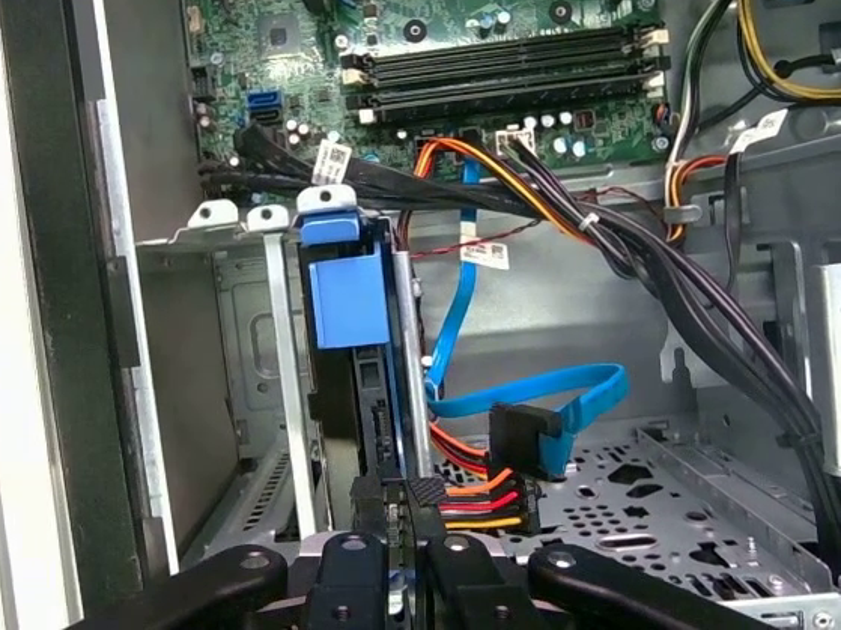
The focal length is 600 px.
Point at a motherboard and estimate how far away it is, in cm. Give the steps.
Location: (370, 29)
Endpoints: (187, 39), (667, 39)
Size in pixels = 667 - 187 = 480 px
Physical size ~ 24.5 cm
Depth = focal length * physical size / size in pixels = 600 * 24.5 / 480 = 30.6 cm
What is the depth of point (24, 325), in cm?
35.0
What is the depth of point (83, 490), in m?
0.169
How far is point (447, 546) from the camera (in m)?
0.116
